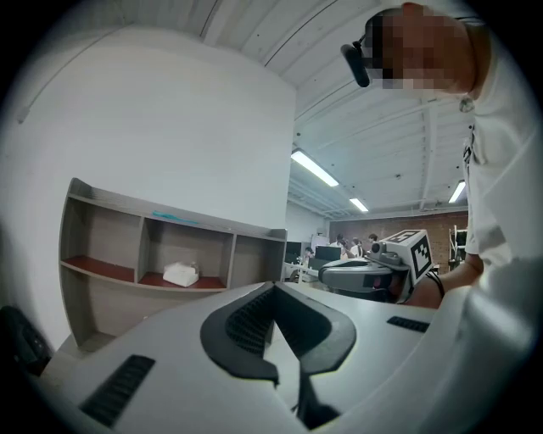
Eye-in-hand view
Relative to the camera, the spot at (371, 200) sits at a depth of 3.47 m.
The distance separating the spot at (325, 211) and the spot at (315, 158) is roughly 3.09 m.
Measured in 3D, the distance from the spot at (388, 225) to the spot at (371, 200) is 1.38 m.
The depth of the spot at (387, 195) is 2.89 m.
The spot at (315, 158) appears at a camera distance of 2.29 m.
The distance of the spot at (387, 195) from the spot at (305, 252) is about 2.88 m.
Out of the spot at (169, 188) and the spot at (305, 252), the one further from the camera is the spot at (305, 252).
